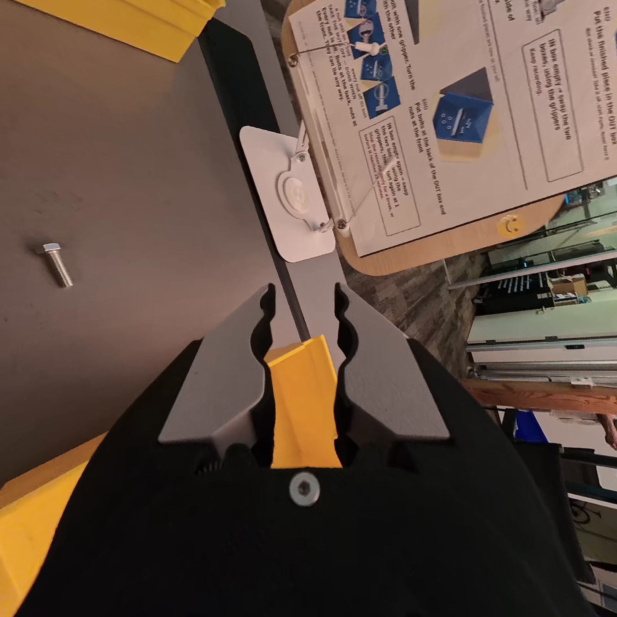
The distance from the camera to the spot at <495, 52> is 0.249 meters.
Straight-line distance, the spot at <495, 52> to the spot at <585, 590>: 4.710 meters.
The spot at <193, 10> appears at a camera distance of 0.281 meters.
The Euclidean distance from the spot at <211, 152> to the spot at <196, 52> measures 0.148 meters.
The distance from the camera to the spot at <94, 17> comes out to 0.265 meters.
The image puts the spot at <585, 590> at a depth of 2.626 meters.
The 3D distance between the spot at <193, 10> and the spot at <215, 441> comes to 0.429 meters.
